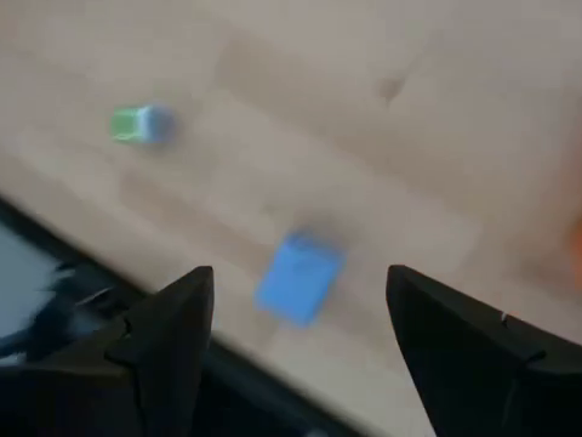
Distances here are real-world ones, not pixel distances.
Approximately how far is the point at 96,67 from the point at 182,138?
99mm

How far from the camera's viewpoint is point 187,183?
31.9 centimetres

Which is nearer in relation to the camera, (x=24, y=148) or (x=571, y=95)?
(x=571, y=95)

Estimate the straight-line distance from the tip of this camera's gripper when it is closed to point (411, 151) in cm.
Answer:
19.5

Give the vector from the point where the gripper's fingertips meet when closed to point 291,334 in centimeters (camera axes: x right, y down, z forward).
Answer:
(-0.4, 7.7, 21.2)

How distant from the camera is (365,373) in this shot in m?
0.313

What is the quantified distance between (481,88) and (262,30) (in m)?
0.155

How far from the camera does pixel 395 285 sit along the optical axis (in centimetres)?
10.2

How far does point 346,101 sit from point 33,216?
310 millimetres

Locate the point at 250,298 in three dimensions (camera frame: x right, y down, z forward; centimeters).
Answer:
(-3.4, 6.6, 32.5)

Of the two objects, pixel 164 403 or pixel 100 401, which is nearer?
pixel 100 401

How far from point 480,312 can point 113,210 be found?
32.8 cm

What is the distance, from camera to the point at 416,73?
0.267 m

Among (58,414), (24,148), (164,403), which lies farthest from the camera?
(24,148)

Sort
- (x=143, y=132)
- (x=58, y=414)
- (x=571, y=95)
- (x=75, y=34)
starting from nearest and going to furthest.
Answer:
(x=58, y=414)
(x=571, y=95)
(x=143, y=132)
(x=75, y=34)

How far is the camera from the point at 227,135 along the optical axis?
30.4 centimetres

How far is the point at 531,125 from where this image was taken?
0.257 meters

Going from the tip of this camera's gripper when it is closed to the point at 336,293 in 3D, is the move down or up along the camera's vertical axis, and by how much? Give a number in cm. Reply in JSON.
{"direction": "down", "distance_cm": 4.0}

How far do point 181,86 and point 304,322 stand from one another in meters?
0.205

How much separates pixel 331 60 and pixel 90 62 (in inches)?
8.02

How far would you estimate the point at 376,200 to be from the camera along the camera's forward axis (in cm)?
28.7

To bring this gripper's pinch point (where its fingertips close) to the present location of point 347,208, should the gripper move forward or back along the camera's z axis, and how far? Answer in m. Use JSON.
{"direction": "forward", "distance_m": 0.183}

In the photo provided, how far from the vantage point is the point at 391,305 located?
106 millimetres

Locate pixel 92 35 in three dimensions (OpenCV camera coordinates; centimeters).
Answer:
(-16.5, -15.2, 31.6)

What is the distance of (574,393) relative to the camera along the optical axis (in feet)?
0.170

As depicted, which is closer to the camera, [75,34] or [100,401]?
[100,401]

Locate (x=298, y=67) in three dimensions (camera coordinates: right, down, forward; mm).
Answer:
(5, -109, 283)
